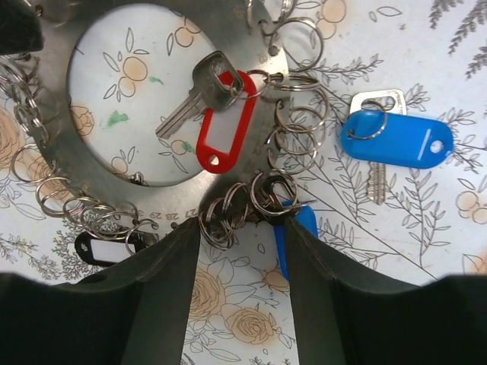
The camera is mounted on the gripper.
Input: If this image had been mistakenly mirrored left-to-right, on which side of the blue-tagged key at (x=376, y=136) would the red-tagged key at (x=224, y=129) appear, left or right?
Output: right
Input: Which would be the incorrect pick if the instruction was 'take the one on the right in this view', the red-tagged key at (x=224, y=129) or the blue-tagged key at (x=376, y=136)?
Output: the red-tagged key
